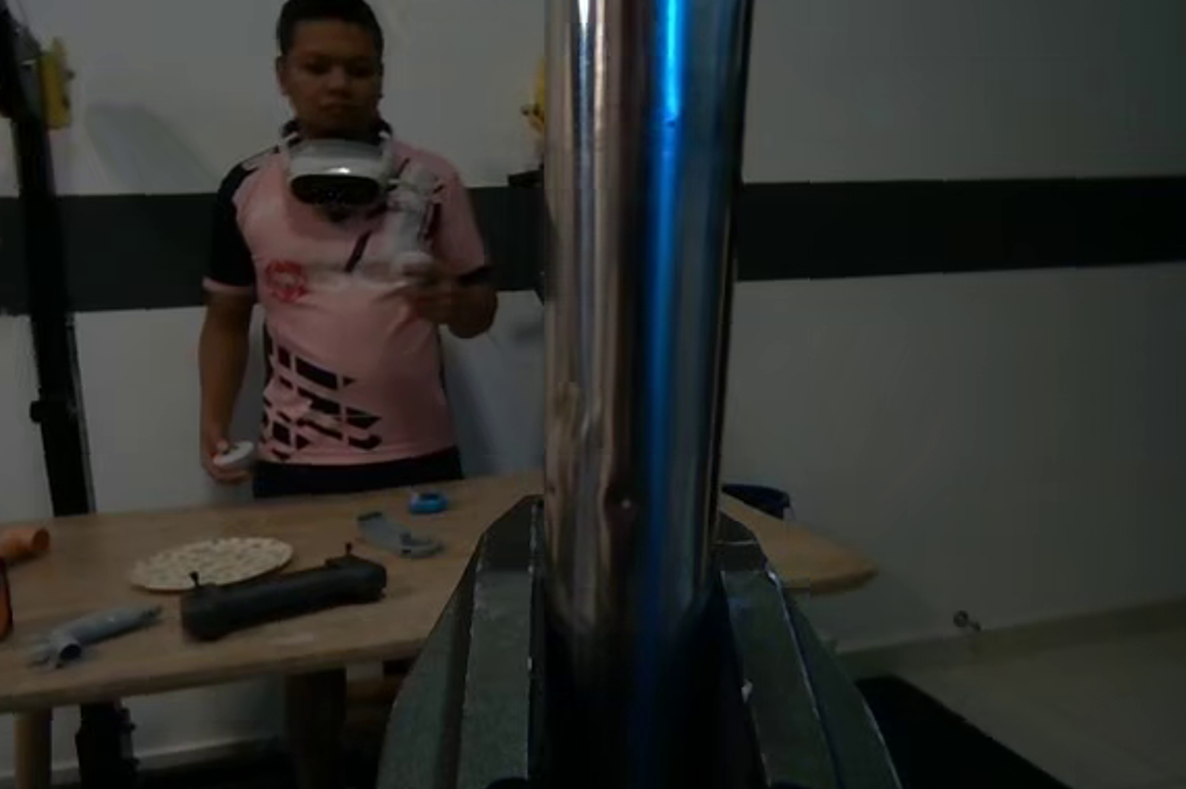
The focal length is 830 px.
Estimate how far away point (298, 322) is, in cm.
122.9
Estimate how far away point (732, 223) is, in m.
0.07
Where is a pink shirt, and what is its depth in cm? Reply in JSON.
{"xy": [352, 395], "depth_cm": 124.4}
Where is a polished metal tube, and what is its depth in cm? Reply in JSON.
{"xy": [649, 1], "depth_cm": 6.6}
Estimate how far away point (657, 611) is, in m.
0.07
